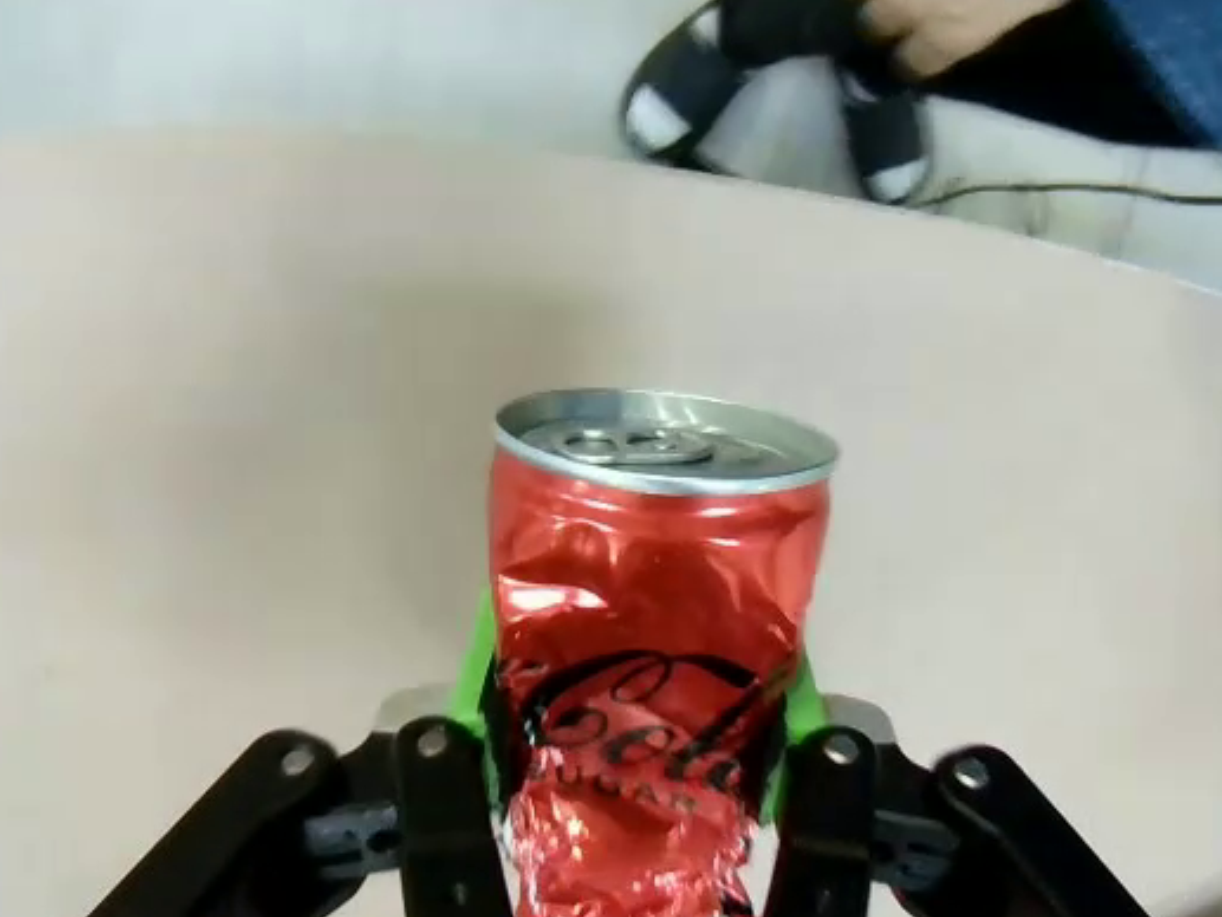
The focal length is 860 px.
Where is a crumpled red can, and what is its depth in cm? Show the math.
Location: (646, 672)
Edge pixels: (497, 653), (794, 674)
Apparent size = sqrt((794 - 497)^2 + (674 - 653)^2) = 298 px
Physical size ≈ 4.4 cm
Distance from the camera = focal length * physical size / apparent size = 860 * 4.4 / 298 = 12.7 cm
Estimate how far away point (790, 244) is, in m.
0.202
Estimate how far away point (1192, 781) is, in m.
0.278
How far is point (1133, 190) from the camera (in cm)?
104.1
